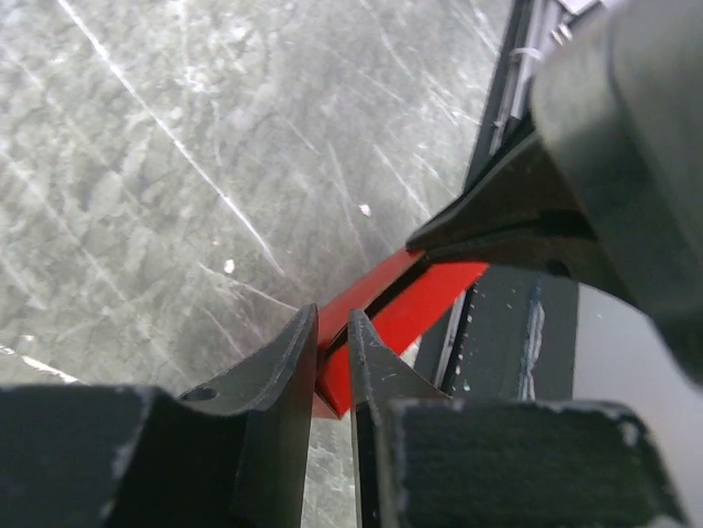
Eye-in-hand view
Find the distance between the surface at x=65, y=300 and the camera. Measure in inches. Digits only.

7.8

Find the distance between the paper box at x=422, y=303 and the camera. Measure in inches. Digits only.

7.4

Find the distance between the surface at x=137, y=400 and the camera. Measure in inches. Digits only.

1.3

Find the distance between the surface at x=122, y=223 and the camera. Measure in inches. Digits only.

8.7

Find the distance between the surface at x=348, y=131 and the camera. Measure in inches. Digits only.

12.5

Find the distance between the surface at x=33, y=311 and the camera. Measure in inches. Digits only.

7.5

